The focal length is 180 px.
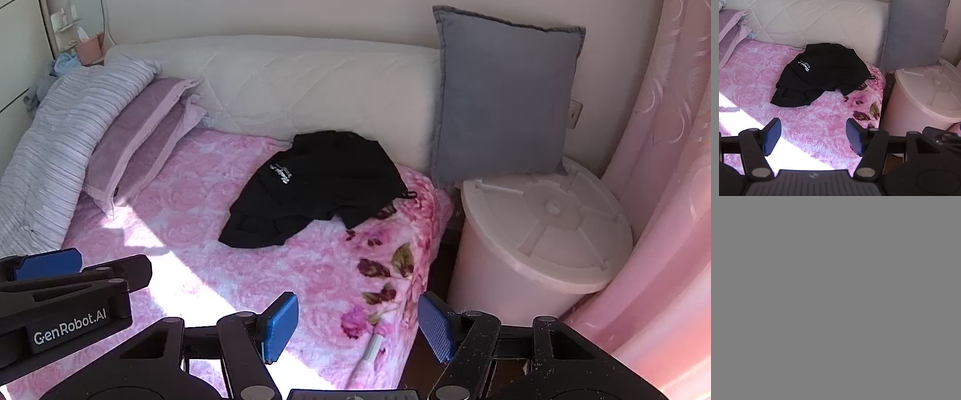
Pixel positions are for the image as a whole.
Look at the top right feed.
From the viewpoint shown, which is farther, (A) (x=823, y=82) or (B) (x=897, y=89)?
(B) (x=897, y=89)

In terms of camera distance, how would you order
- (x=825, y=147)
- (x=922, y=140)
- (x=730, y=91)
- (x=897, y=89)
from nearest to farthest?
(x=922, y=140) → (x=825, y=147) → (x=730, y=91) → (x=897, y=89)

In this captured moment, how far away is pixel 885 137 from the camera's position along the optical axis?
9.8 cm

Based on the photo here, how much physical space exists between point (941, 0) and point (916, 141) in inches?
35.57

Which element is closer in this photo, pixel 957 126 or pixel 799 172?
pixel 799 172

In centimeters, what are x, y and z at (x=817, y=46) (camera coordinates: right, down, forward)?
(-10.3, -23.6, 80.1)

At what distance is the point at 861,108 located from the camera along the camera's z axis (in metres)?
0.663

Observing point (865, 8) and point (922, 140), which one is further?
point (865, 8)

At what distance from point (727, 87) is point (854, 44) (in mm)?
608

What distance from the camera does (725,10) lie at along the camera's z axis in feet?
2.344

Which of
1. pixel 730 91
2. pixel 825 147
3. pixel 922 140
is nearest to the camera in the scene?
pixel 922 140

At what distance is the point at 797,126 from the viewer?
596 mm

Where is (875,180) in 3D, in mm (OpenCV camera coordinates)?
(15, 33, 65)

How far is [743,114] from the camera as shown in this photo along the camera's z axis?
599 millimetres

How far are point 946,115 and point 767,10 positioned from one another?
0.981 m

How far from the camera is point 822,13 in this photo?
759 millimetres

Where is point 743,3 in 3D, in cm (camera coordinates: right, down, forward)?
(-50.9, -51.0, 76.9)

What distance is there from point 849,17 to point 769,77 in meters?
0.448

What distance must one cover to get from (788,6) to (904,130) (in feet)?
2.802

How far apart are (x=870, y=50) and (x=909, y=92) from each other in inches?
10.45

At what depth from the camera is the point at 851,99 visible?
688 mm

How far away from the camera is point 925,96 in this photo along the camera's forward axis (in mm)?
728

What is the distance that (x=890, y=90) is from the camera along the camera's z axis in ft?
3.217
